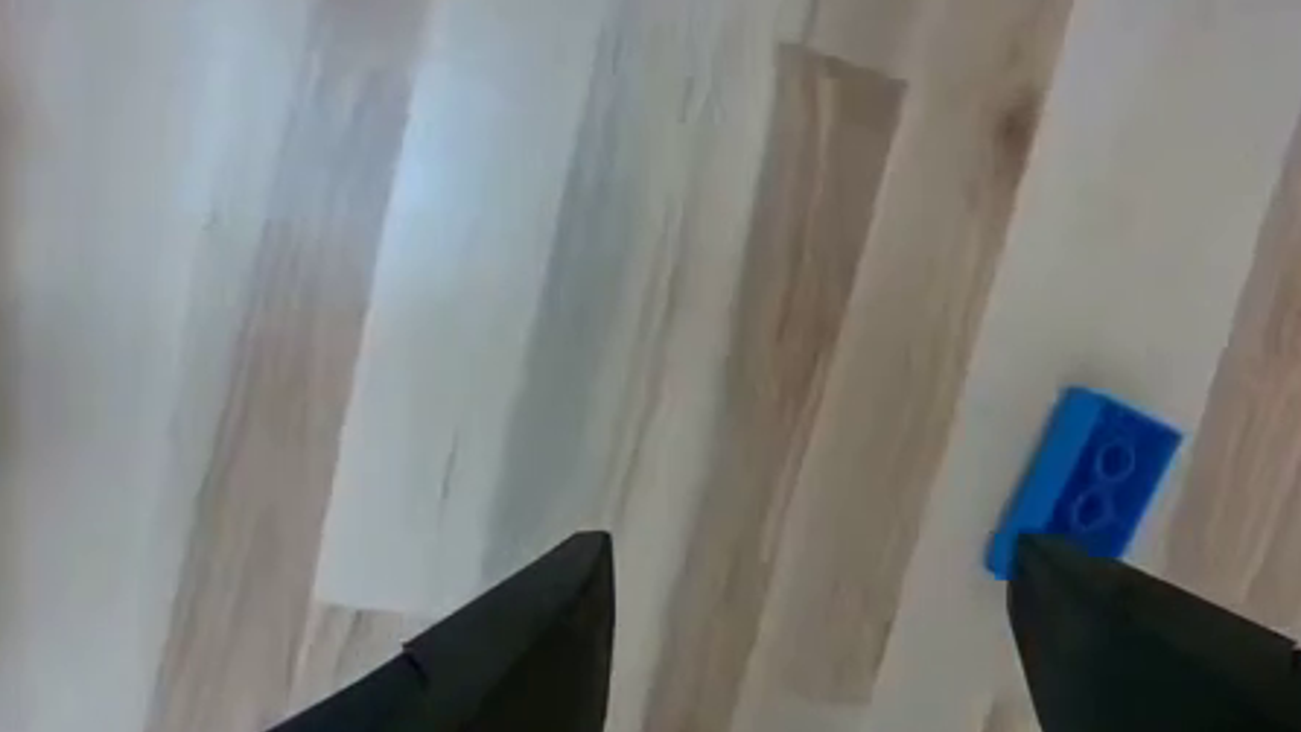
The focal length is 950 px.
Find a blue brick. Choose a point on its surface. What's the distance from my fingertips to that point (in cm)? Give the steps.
Where the fingertips would meet: pixel (810, 579), depth ~ 11.0 cm
Blue brick: pixel (1107, 444), depth ~ 28.1 cm
Ahead = object depth - fingertip depth = 28.1 - 11.0 = 17.1 cm
Right of the fingertips ~ 10.4 cm
Down from the fingertips ~ -1.0 cm
Total distance = sqrt(ahead**2 + right**2 + down**2) = sqrt(17.1**2 + 10.4**2 + (-1.0)**2) = 20.0 cm
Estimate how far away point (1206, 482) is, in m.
0.318
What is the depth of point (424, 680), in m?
0.070
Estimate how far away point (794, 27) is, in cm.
26.1
